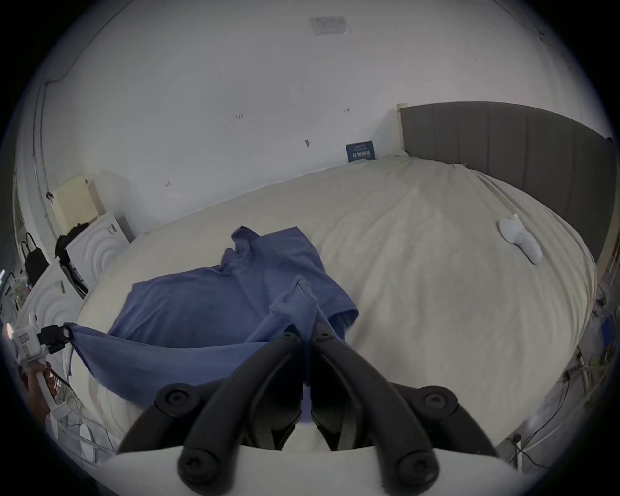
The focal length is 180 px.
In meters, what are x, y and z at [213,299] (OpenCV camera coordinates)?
(-0.184, 0.098, 0.309)

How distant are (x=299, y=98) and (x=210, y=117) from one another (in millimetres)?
539

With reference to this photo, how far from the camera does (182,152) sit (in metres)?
0.883

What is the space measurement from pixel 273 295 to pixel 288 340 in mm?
187

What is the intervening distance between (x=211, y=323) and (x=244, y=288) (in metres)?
0.087

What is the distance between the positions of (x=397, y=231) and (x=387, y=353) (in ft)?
0.802

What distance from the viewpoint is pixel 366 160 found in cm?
100.5

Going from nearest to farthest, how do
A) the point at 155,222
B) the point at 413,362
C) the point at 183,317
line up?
the point at 413,362 → the point at 183,317 → the point at 155,222

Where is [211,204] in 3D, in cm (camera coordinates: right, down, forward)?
(-66.3, -29.2, 109.9)

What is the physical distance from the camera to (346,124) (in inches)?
36.31

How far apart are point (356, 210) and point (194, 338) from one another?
0.447 m

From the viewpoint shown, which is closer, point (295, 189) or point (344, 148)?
point (295, 189)

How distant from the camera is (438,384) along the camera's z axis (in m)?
0.128

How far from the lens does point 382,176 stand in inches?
24.59

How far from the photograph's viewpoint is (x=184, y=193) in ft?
3.377

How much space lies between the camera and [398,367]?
0.160 meters

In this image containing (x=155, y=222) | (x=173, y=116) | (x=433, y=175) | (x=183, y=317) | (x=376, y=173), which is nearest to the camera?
(x=183, y=317)

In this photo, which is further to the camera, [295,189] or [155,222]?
[155,222]

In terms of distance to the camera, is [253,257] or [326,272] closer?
[326,272]

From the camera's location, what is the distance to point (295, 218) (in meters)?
0.504

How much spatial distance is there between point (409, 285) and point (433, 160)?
2.588 feet

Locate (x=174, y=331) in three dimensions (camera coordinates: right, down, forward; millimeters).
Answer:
(-253, 155, 258)

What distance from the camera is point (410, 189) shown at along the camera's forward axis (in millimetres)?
473
